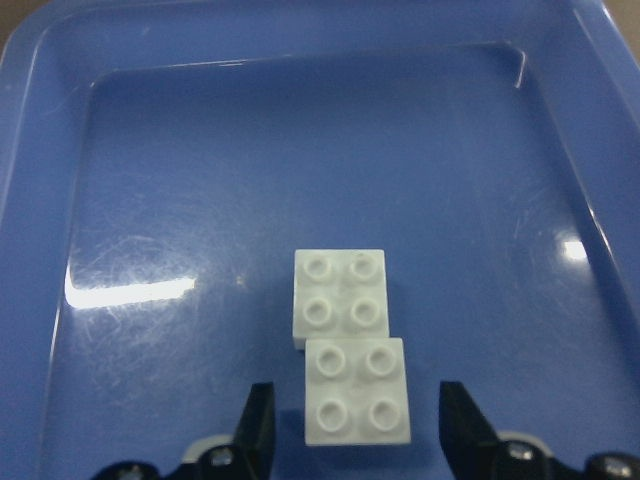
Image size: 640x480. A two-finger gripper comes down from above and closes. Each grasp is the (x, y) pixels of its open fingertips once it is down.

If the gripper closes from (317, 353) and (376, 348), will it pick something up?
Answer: No

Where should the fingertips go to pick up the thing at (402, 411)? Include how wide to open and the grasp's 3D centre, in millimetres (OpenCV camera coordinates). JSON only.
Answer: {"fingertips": [[264, 351], [427, 346]], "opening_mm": 58, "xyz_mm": [7, 40, 164]}

